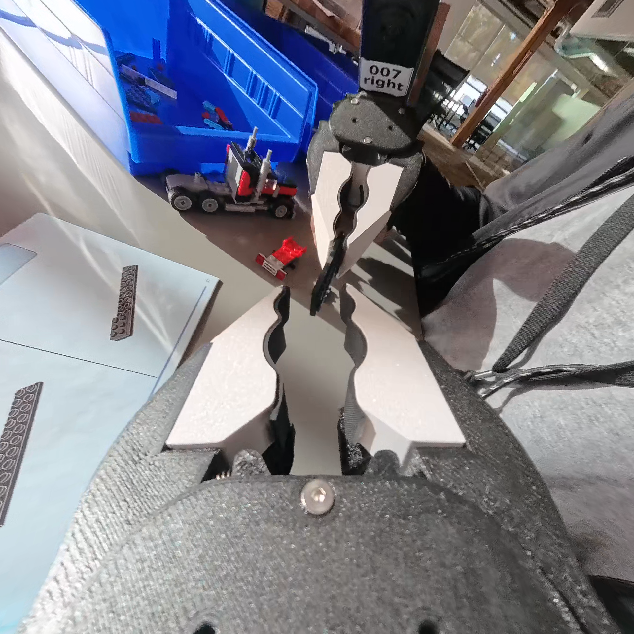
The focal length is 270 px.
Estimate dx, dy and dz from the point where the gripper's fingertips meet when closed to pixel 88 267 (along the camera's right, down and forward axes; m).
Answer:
(-0.156, -0.017, 0.029)

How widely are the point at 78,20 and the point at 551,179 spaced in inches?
17.59

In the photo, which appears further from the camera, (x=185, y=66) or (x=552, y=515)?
(x=185, y=66)

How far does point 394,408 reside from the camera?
0.233ft

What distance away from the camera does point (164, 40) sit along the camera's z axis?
395 mm

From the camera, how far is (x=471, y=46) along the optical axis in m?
4.915

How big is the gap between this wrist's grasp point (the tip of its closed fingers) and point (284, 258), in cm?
12.1

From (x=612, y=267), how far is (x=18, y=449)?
35.7cm

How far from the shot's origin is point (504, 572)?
0.041m

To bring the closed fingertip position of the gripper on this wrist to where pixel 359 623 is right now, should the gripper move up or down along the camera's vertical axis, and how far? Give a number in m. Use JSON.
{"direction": "down", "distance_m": 0.059}

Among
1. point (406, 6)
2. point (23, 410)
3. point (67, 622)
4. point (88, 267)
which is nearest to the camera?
point (67, 622)

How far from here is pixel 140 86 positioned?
333 mm

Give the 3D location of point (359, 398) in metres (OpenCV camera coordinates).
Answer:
(0.012, 0.023, 0.074)

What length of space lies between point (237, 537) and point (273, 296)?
8.9 cm

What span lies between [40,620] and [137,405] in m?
0.123

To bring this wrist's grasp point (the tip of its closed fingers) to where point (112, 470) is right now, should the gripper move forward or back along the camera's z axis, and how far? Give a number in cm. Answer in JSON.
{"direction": "back", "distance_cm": 9.4}

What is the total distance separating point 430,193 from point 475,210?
0.082 metres

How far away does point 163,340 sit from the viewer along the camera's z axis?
175 mm

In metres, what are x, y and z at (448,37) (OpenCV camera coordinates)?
(2.450, -5.184, 4.939)

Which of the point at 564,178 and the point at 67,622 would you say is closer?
the point at 67,622

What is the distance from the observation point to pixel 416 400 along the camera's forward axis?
0.073 metres

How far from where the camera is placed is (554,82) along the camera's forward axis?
4.407 m

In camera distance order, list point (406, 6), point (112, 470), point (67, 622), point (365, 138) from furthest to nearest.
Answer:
point (365, 138) → point (406, 6) → point (112, 470) → point (67, 622)

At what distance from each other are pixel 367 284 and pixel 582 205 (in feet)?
0.658

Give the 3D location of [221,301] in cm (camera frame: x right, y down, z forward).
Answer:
(-7.7, -1.2, 21.4)

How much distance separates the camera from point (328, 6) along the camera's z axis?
1.219m

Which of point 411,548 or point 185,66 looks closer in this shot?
point 411,548
